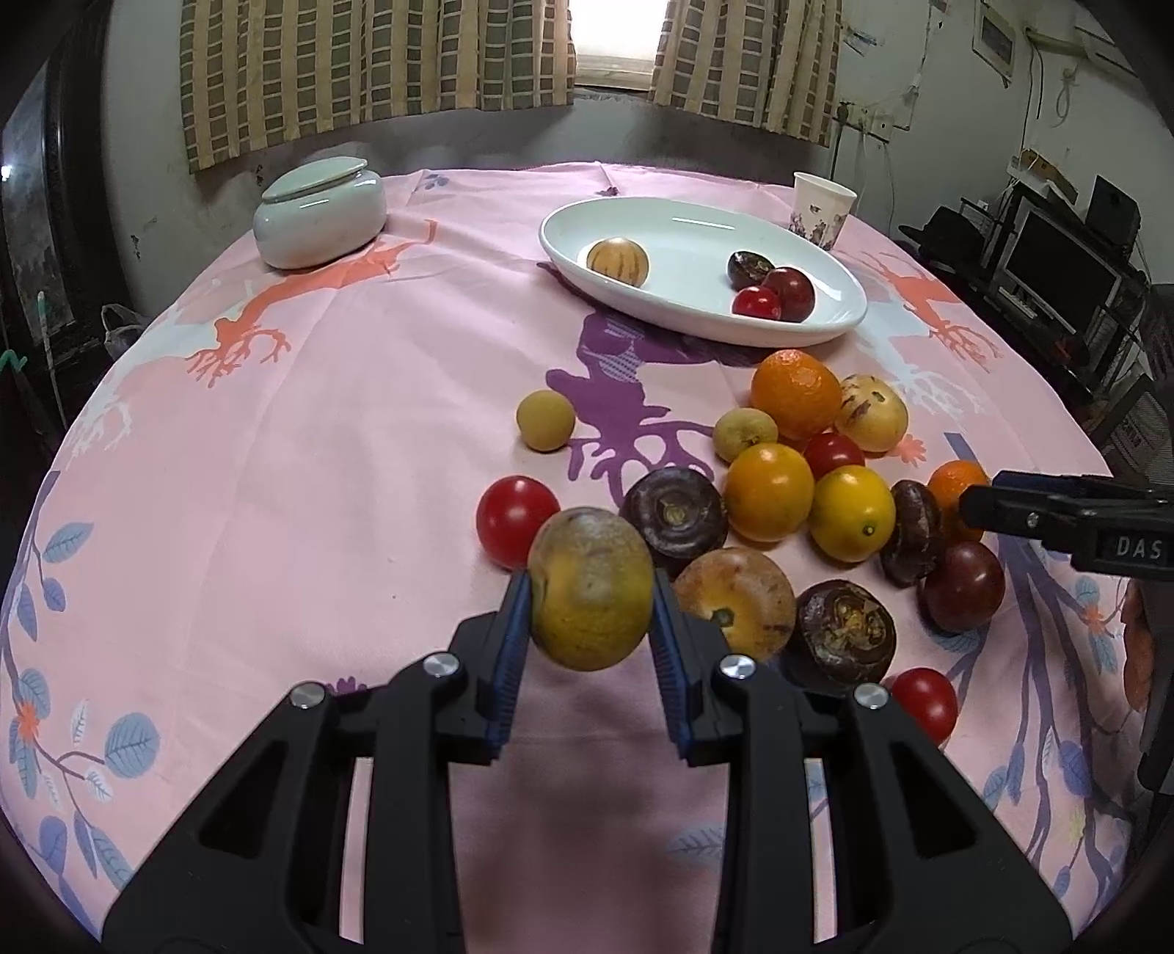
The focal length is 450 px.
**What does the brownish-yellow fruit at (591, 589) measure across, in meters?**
0.029 m

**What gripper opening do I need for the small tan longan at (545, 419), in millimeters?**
26 mm

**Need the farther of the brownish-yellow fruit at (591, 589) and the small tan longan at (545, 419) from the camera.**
The small tan longan

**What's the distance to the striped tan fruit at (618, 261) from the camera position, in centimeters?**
26.6 cm

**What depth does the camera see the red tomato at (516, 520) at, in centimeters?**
14.6 cm

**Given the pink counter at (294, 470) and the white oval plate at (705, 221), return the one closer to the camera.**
The pink counter

